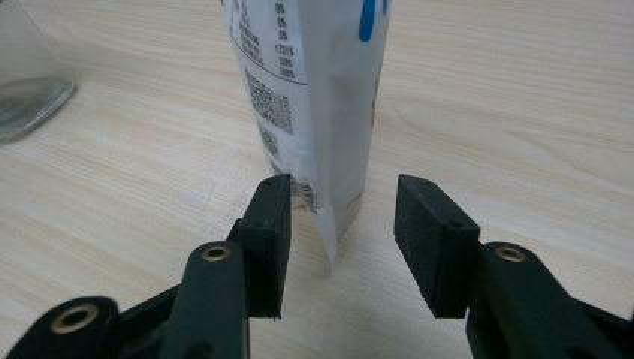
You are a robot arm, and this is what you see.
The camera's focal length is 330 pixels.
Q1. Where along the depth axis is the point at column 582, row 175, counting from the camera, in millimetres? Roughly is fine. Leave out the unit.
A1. 170

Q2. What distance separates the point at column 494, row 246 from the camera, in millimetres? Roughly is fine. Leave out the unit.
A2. 71

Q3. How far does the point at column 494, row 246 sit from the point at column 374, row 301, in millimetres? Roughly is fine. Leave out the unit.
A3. 75

